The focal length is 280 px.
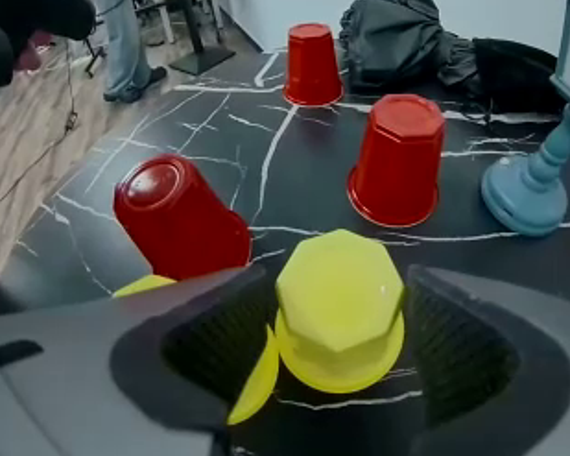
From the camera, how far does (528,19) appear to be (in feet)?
0.849

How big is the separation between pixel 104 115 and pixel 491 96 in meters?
2.177

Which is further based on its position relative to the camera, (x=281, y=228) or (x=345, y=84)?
(x=345, y=84)

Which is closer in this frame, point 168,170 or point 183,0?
point 168,170

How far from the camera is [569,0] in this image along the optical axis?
0.063m

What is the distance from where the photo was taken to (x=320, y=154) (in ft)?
0.813

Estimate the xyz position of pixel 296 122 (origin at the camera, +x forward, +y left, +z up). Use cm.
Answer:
(27.5, -1.0, 10.8)

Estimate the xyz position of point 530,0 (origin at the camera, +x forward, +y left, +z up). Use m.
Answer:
(0.235, -0.397, 0.338)

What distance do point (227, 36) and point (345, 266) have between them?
269.0 centimetres

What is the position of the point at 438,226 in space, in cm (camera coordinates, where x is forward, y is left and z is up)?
(19.3, -11.3, -0.4)

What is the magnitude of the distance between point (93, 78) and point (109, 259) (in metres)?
2.730

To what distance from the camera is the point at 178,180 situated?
14.6cm

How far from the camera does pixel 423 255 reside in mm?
185

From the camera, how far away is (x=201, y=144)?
0.275 meters

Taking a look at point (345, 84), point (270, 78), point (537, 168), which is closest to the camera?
point (537, 168)

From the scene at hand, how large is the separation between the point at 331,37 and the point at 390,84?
94 millimetres

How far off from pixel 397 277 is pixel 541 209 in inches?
5.91

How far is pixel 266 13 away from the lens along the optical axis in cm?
134.5

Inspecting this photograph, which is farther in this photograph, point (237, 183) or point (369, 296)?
point (237, 183)

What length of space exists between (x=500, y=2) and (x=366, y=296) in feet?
1.808

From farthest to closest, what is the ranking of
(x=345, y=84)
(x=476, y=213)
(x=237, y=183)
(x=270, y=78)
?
1. (x=270, y=78)
2. (x=345, y=84)
3. (x=237, y=183)
4. (x=476, y=213)

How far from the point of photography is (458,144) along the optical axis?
0.227 m

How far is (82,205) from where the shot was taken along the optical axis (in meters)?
0.254
